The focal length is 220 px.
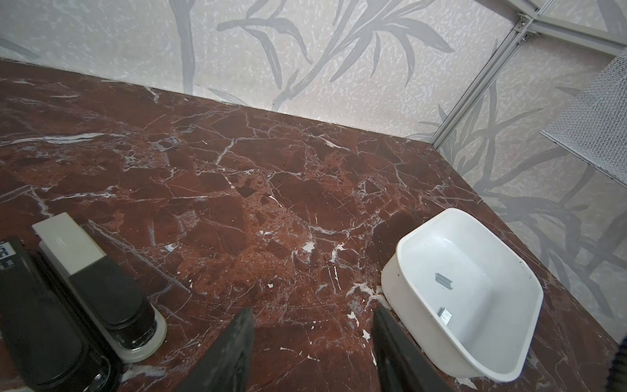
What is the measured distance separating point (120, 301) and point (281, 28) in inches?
20.75

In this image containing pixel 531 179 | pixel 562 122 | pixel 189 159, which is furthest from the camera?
pixel 531 179

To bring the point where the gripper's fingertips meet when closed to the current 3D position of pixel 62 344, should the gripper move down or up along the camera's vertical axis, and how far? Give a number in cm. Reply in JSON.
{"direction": "down", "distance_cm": 3.6}

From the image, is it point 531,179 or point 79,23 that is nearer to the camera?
point 79,23

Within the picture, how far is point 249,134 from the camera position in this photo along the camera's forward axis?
45.6cm

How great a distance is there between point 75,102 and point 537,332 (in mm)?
827

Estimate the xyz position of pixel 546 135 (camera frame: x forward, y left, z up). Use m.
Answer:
(0.476, -0.506, 0.120)

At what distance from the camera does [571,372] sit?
0.33 metres

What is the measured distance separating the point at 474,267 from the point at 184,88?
696 millimetres

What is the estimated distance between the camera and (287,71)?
542 millimetres

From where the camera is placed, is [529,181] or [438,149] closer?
[529,181]

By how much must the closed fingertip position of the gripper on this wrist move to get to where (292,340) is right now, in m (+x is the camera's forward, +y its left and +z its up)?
(0.141, 0.021, -0.095)

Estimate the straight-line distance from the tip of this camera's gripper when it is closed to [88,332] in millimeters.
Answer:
169

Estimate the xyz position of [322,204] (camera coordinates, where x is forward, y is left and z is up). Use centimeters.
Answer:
(39.1, -1.7, -1.5)

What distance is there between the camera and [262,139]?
18.18 inches

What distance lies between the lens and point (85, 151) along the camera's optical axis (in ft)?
1.00

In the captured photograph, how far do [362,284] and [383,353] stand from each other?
9.49 inches

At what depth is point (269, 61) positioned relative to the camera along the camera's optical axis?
1.700ft

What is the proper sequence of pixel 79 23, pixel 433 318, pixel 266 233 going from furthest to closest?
pixel 79 23 > pixel 266 233 > pixel 433 318

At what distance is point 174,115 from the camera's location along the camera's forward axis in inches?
16.52

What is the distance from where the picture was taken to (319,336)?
24.7 cm

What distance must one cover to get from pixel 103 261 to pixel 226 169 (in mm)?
211

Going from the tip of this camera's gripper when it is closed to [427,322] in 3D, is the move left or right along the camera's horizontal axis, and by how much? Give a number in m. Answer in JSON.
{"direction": "right", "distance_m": 0.130}

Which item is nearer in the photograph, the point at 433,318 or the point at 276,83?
the point at 433,318

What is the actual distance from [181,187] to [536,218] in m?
0.82

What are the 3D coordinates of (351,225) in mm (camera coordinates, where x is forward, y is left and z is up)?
(380, -67, -50)

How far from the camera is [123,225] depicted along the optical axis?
25.7 cm
